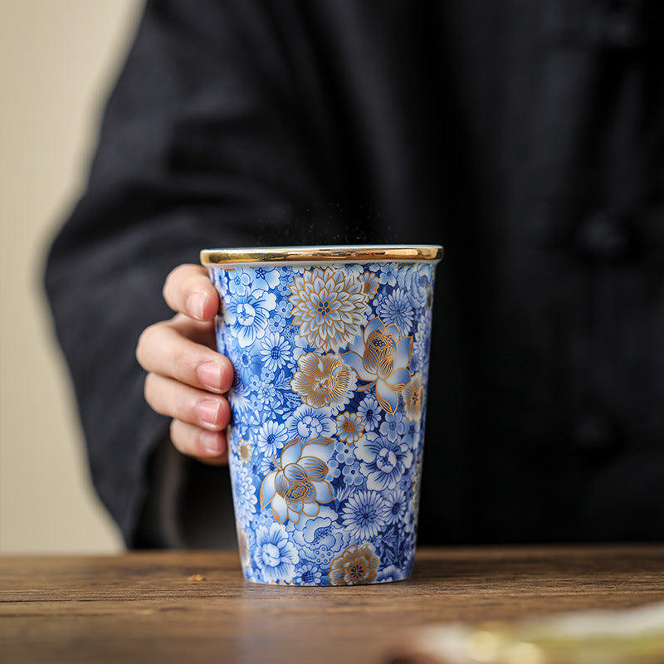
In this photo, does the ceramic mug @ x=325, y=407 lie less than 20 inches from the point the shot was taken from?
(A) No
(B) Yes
B
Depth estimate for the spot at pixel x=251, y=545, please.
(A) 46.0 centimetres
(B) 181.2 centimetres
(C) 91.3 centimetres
A
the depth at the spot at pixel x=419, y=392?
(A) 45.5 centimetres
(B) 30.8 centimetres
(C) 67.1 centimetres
A
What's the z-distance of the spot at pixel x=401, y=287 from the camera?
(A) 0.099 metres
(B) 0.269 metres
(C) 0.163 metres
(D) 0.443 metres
D
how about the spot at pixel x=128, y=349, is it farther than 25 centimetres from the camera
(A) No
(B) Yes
B
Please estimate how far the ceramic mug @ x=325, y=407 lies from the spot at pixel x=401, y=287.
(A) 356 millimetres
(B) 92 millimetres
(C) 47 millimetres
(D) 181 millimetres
C
